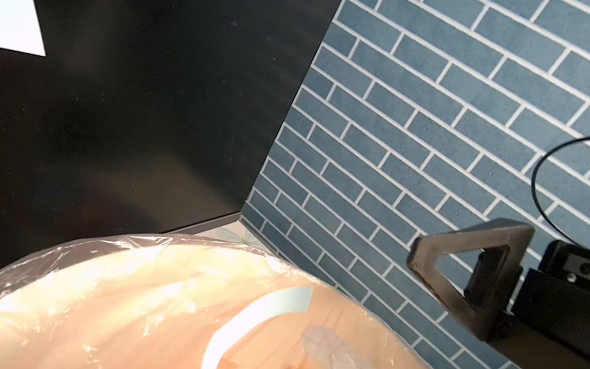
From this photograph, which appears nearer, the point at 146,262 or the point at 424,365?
the point at 146,262

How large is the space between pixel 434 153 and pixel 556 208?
0.189 meters

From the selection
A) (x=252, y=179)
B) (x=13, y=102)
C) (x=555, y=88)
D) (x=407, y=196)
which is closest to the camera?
(x=13, y=102)

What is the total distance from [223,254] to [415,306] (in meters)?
0.586

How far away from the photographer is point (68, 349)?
0.139 m

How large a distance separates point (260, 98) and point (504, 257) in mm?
250

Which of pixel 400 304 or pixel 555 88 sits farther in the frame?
pixel 400 304

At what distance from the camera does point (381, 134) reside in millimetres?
640

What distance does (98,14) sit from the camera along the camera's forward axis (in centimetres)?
19.1

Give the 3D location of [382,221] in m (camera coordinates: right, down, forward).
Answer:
(0.167, 0.069, 0.669)

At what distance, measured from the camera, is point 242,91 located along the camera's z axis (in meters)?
0.321

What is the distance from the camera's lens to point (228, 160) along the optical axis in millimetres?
367

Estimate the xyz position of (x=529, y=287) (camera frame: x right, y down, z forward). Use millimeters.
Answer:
(122, 51, 181)

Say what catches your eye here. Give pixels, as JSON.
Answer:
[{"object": "pale blue sticky note", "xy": [230, 341]}]

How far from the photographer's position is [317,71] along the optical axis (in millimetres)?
675

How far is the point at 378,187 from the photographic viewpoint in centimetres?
66.0

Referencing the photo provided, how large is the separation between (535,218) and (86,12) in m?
0.620

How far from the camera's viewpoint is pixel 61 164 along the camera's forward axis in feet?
0.731
